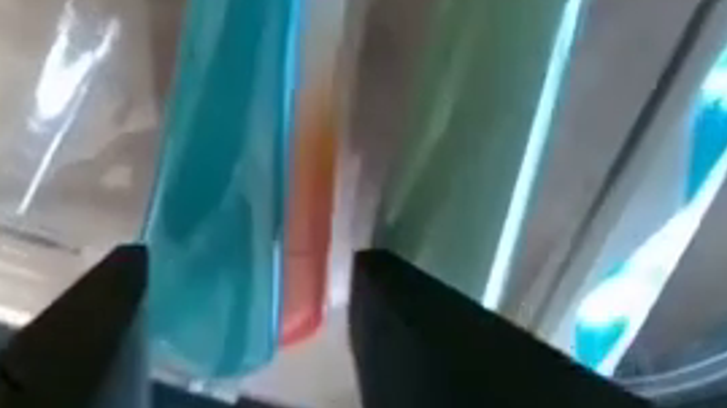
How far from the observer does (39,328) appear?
0.252 feet

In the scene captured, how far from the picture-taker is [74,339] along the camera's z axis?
0.247 feet

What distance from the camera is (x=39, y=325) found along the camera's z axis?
7.7cm

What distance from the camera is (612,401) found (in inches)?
2.94
